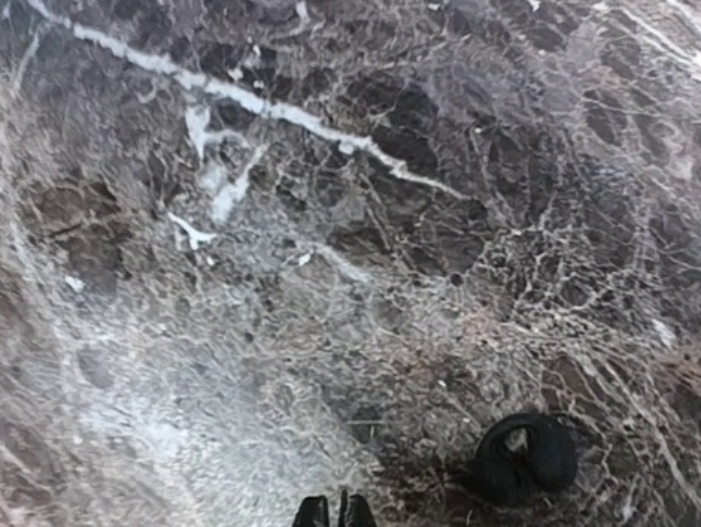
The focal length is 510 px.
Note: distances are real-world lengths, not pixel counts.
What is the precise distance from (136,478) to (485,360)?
0.350 ft

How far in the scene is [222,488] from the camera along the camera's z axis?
0.430ft

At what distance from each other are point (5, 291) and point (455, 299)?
15.5cm

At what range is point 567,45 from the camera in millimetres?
148

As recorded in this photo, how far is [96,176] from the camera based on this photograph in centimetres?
16.1

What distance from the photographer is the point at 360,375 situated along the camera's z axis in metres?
0.134

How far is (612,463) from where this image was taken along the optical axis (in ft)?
0.388

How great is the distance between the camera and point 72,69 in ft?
0.577

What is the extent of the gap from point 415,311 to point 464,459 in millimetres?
42

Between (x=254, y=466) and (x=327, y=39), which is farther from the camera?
(x=327, y=39)

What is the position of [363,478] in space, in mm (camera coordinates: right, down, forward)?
(4, 57, 127)

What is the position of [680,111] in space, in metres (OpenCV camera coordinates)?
(0.108, -0.049, 0.138)

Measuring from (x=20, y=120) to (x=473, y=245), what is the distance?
18.2 centimetres

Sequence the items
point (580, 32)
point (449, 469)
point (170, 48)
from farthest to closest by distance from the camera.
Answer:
point (170, 48), point (580, 32), point (449, 469)

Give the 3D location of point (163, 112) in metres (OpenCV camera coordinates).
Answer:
(-0.064, -0.052, 0.163)

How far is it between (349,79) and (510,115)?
0.052m

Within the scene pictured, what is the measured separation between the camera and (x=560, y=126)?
5.59 inches

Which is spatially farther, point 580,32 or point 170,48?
point 170,48

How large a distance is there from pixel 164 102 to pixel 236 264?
67 mm

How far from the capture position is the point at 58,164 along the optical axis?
16.5cm

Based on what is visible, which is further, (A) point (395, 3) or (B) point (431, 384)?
(A) point (395, 3)

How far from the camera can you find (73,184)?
162mm

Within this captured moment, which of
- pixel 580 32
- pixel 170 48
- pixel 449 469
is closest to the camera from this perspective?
pixel 449 469
